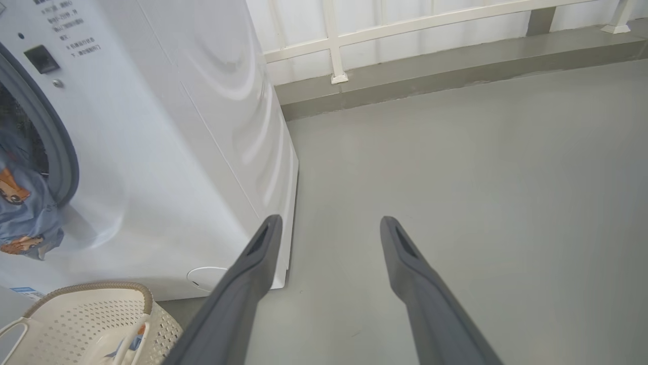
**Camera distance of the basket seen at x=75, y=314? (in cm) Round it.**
46

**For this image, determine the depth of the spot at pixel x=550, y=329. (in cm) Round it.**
35

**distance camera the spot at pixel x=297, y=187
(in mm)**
719

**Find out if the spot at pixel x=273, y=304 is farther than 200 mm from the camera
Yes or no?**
Yes.

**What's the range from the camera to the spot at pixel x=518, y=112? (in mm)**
763

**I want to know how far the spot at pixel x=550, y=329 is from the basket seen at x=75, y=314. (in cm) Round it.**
82

